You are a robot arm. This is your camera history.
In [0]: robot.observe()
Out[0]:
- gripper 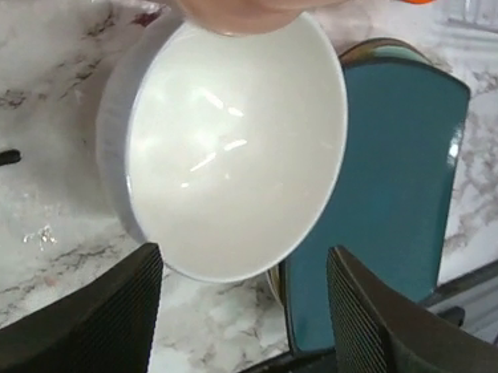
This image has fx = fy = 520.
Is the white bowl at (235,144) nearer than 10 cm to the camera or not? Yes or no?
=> No.
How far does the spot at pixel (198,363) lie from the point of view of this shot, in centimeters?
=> 31.1 cm.
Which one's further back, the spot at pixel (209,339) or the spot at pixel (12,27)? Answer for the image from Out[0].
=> The spot at pixel (209,339).
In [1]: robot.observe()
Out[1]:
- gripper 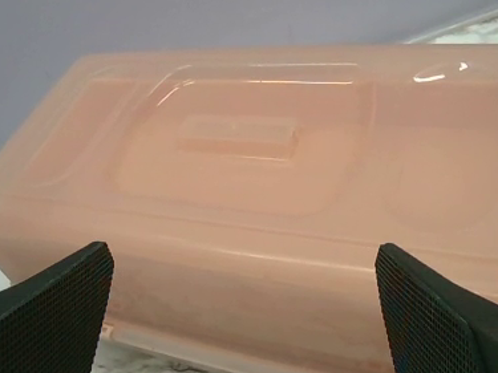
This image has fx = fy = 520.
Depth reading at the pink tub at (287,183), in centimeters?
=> 30.1 cm.
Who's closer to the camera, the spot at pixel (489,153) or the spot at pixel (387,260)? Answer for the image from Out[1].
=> The spot at pixel (387,260).
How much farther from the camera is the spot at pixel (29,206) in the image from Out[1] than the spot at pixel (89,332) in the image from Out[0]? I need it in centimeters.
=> 26.6 cm.
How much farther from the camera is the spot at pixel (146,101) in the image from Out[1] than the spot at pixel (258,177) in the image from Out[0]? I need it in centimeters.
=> 13.1 cm.
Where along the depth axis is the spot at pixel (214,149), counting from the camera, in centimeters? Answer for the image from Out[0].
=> 27.7 cm.
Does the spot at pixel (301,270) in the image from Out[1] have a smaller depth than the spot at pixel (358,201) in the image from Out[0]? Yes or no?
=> Yes.
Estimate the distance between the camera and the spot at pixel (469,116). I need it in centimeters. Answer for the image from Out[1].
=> 29.2 cm.
